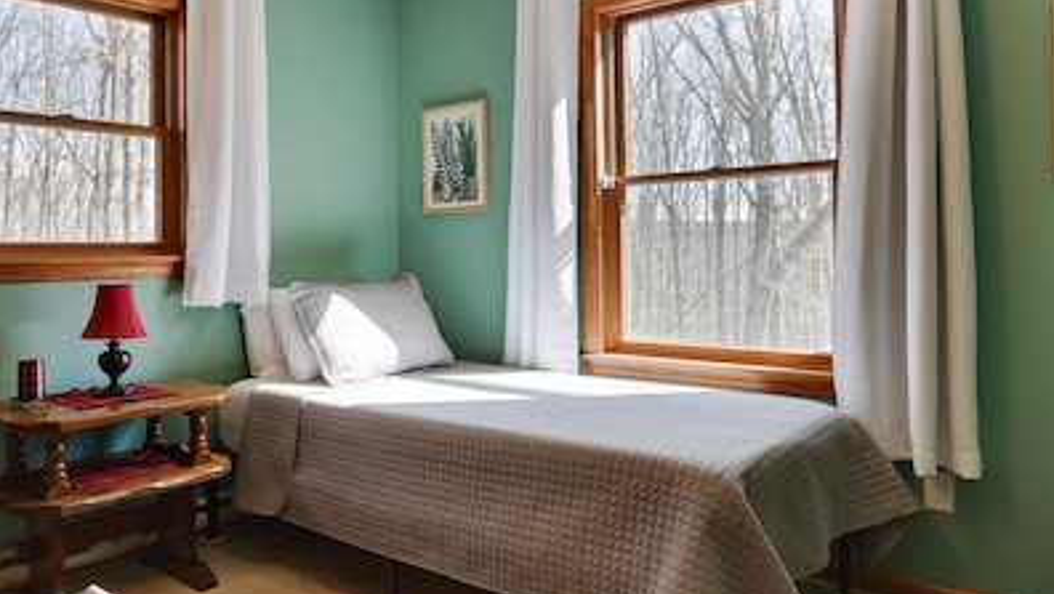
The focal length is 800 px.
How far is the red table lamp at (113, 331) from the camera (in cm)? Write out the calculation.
Opposite edges: (95, 292), (126, 389)
True size ≈ 32.9 cm
Size in the image = √((126 - 95)² + (389 - 292)²) = 102 px
Depth = focal length × true size / size in the image = 800 × 32.9 / 102 = 258.0 cm
